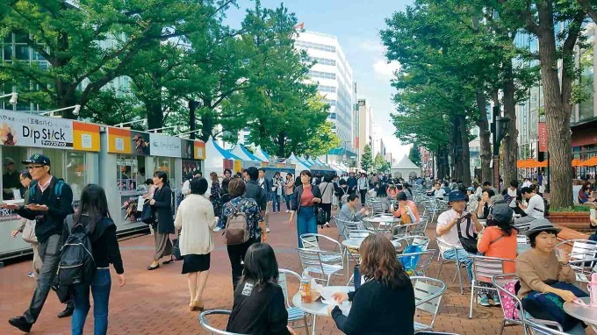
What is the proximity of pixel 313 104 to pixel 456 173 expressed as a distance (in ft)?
51.9

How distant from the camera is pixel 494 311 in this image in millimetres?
6891

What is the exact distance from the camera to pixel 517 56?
56.7 feet

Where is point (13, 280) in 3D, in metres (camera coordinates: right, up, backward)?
(-4.68, -1.86, -9.11)

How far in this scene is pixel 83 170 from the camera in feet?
44.6

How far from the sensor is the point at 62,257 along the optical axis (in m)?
4.60

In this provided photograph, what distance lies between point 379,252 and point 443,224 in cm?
476

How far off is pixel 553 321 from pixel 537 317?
0.62 feet

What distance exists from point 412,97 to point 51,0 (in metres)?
21.2

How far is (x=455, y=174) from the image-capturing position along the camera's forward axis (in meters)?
40.3

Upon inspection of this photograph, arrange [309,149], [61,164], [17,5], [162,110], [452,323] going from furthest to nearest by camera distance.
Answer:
1. [309,149]
2. [162,110]
3. [17,5]
4. [61,164]
5. [452,323]

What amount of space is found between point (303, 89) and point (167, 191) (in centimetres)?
3247

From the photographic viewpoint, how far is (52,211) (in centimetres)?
577

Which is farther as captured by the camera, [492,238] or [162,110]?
[162,110]

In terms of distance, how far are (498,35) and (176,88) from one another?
1352 cm

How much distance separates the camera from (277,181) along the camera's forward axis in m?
26.4

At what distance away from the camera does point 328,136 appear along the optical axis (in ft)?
184

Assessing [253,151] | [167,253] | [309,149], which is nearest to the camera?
[167,253]

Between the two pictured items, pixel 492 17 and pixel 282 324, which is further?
pixel 492 17

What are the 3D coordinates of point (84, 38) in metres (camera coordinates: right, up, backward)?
(-6.81, 4.13, -17.66)

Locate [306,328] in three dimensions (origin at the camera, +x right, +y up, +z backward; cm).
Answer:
(7, -137, -470)

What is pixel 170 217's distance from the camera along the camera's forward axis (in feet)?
32.9

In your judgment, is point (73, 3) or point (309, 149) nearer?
point (73, 3)
